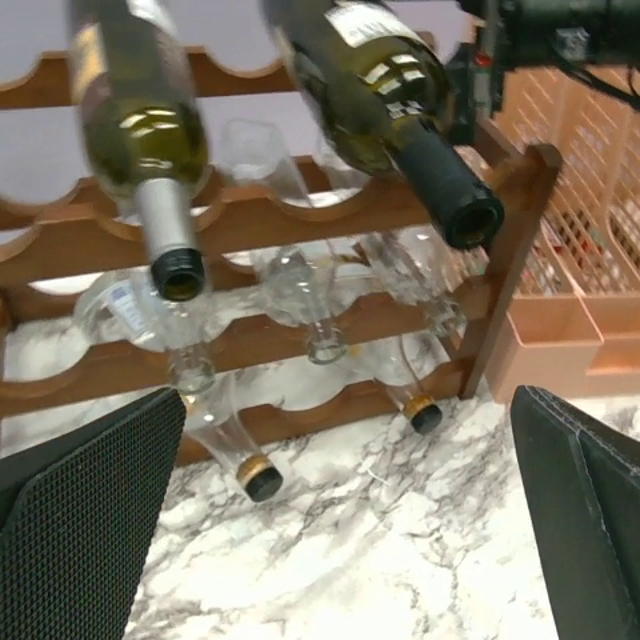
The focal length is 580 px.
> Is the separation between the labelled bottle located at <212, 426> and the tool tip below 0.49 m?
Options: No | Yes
Yes
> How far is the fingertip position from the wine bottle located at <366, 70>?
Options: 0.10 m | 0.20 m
0.20 m
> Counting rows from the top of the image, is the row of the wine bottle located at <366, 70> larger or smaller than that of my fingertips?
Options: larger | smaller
smaller
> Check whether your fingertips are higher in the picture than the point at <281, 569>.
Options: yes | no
yes
